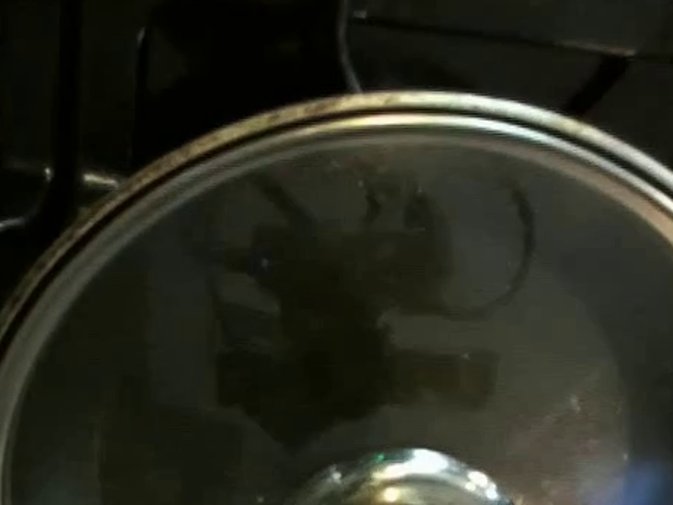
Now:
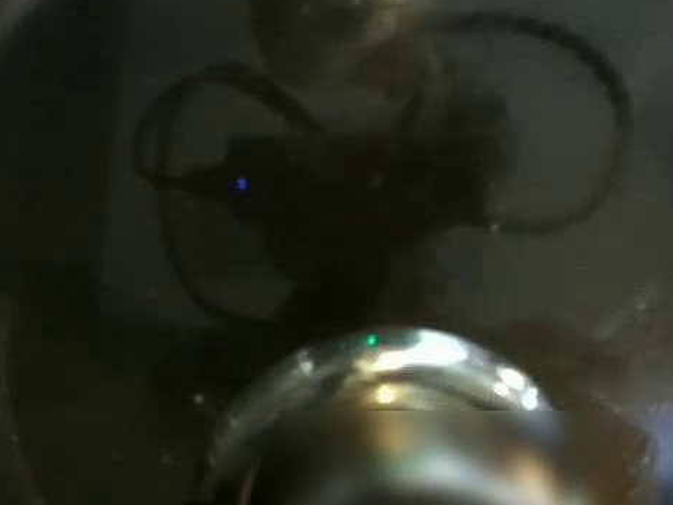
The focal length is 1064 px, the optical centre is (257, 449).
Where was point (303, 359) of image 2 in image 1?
[334, 471]
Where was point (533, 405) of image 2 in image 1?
[494, 496]
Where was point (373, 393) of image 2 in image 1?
[382, 495]
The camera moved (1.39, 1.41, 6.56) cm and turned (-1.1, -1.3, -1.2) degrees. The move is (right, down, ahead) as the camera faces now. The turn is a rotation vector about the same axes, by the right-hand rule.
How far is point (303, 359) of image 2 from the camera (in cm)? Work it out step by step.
In image 1: (334, 471)
Lens distortion: small
Corrected for the turn = (334, 471) rotated by (1.1, 1.3, 1.2) degrees = (358, 452)
Shift in y = 452 - 359 = 93 px
Pixels from centre = 452 - 449 = 3 px
Depth = (focal length × move down - pixels from centre × move ahead) / shift = (1064 × 1.41 - 3 × 6.56) / 93 = (1500.24 - 19.68) / 93 = 1480.56 / 93 = 15.9 cm
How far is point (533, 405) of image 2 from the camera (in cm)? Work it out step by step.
In image 1: (494, 496)
Lens distortion: small
Corrected for the turn = (494, 496) rotated by (1.1, 1.3, 1.2) degrees = (518, 481)
Shift in y = 481 - 405 = 76 px
Pixels from centre = 481 - 449 = 32 px
Depth = (focal length × move down - pixels from centre × move ahead) / shift = (1064 × 1.41 - 32 × 6.56) / 76 = (1500.24 - 209.92) / 76 = 1290.32 / 76 = 17.0 cm
